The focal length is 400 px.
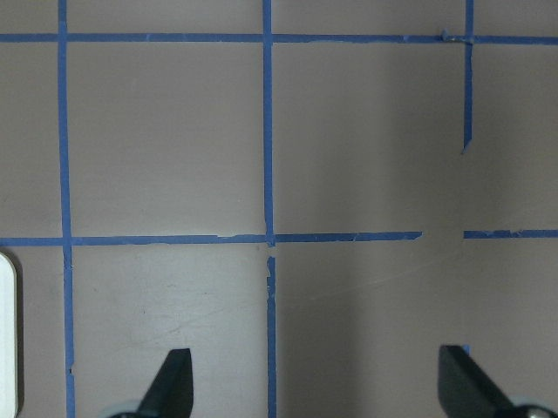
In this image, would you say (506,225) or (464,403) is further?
(506,225)

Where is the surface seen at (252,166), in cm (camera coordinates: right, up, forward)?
(-3.5, 5.3, 48.4)

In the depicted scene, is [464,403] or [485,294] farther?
[485,294]

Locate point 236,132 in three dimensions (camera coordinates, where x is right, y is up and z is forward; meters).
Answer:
(-0.053, 0.093, 0.482)

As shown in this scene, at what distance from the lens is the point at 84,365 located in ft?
1.585

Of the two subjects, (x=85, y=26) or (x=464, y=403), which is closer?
(x=464, y=403)

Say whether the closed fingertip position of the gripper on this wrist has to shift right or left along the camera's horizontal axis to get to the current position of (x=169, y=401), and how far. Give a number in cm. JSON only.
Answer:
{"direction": "left", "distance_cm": 4.5}

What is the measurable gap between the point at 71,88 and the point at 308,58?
280mm

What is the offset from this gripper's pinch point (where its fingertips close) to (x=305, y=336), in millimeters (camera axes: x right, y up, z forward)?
(17, -96, 332)

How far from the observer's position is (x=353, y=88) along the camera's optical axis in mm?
485

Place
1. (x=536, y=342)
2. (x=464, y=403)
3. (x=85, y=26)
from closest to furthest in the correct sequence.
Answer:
(x=464, y=403) → (x=85, y=26) → (x=536, y=342)

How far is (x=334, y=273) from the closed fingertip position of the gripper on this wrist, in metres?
0.335

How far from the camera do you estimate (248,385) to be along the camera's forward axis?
0.491 metres

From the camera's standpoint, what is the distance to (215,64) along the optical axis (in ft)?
1.569

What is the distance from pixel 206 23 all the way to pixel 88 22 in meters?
0.137

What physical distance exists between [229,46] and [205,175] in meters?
0.155

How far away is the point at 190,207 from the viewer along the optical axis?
483 millimetres

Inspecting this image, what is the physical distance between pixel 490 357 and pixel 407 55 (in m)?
0.386

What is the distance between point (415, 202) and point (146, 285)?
1.111 ft

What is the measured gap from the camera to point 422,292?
19.50 inches

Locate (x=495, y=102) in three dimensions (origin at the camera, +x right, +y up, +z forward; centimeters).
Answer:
(26.1, 13.2, 49.2)

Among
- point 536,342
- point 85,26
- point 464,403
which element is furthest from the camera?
point 536,342

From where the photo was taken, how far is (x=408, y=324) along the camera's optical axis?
0.496 metres

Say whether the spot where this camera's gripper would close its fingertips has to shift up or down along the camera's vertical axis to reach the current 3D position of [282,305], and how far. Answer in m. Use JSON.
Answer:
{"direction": "down", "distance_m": 0.057}

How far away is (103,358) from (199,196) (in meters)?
0.226

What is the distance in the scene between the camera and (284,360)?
0.492 metres

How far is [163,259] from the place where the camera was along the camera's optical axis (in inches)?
19.02
